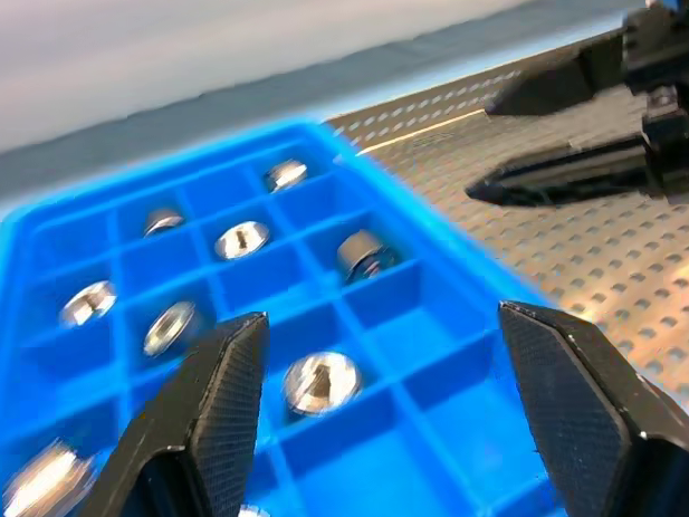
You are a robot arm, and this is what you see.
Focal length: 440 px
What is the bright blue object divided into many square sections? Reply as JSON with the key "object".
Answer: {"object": "compartment tray"}
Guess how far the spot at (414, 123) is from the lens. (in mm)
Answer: 440 millimetres
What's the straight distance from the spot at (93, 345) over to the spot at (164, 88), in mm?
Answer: 422 millimetres
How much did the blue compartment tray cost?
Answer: Can't tell from the photo.
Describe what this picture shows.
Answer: A close-up view past black gripper fingers shows a blue divided tray holding several shiny metal cylindrical parts, with a perforated metal surface and another black gripper behind it.
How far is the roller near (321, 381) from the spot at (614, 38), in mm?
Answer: 210 millimetres
